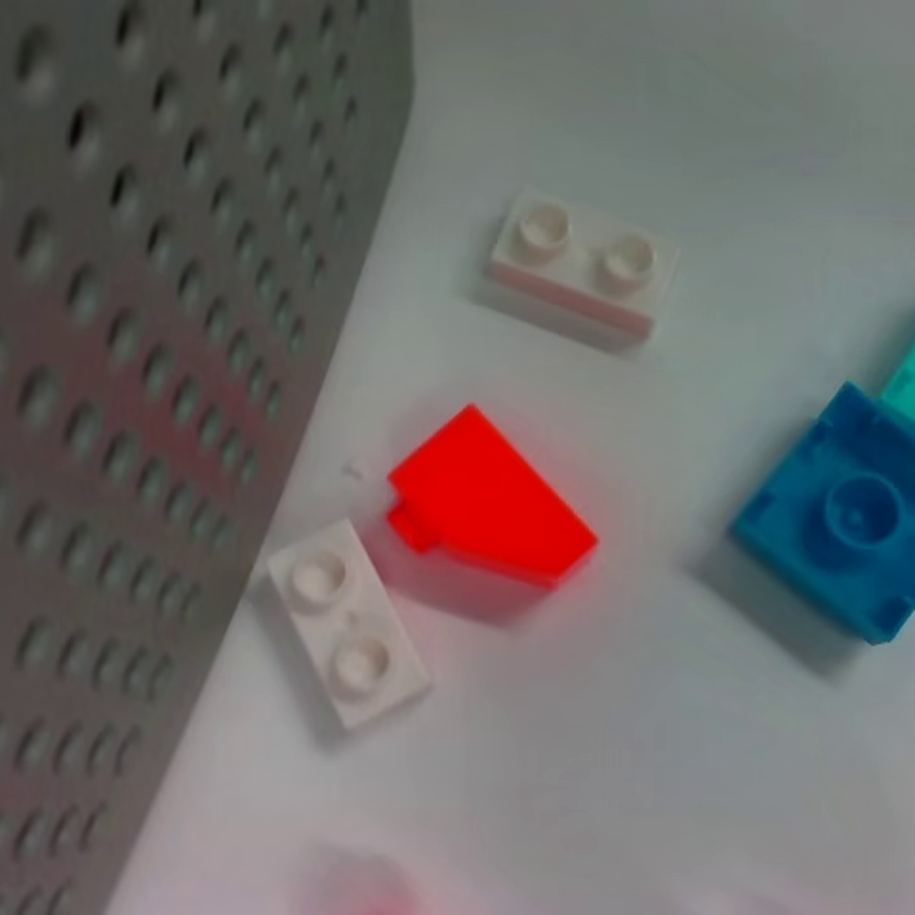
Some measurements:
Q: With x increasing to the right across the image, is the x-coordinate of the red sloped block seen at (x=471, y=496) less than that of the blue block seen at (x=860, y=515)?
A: yes
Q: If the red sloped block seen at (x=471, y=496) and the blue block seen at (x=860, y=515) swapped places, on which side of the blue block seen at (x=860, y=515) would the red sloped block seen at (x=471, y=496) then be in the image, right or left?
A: right
